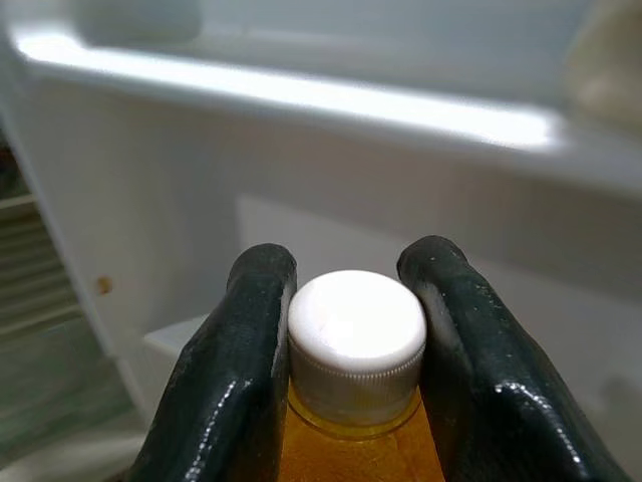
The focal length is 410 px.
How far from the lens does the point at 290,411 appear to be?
7.9cm

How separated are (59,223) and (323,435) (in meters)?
0.23

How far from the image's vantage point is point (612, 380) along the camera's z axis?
0.19 meters

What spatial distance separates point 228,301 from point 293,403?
0.03m

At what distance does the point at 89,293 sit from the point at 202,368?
0.848 ft

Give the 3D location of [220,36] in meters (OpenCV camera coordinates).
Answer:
(-0.049, -0.101, 0.200)

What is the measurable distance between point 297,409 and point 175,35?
8.07 inches

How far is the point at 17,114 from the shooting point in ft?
0.67

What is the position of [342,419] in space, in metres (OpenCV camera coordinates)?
(0.004, 0.033, 0.074)

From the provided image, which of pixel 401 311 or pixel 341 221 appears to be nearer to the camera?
pixel 401 311

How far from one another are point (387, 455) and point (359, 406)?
14mm

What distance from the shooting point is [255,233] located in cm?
28.3

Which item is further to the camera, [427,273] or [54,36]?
[54,36]

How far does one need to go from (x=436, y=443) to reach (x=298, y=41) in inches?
6.51

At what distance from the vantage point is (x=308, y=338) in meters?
0.07

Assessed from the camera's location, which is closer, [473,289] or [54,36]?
[473,289]

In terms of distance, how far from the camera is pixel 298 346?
7.1 centimetres

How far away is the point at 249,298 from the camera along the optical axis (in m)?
0.07

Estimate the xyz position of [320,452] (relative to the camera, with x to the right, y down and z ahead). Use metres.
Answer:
(0.000, 0.041, 0.077)

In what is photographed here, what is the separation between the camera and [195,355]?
6.0 cm

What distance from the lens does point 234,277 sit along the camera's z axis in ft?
0.26
